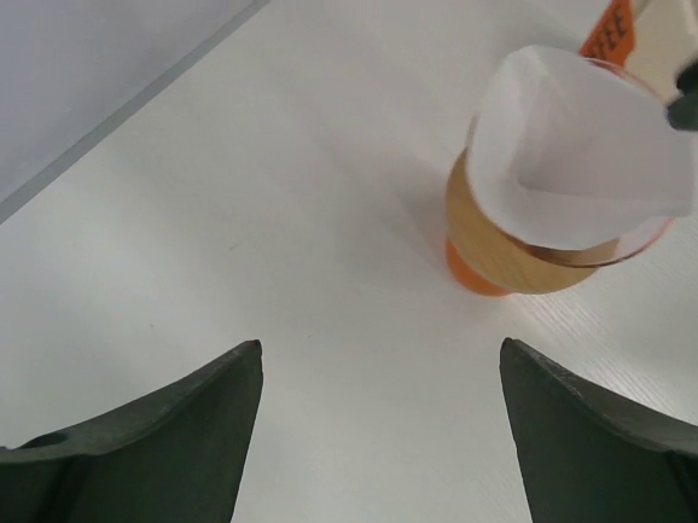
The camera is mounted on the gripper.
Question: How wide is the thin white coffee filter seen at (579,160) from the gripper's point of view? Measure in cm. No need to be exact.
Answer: 11

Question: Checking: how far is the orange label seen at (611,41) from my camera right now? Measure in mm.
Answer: 381

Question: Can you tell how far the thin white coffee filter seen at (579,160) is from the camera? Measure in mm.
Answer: 283

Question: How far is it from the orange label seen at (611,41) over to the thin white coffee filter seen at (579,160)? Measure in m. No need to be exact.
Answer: 0.17

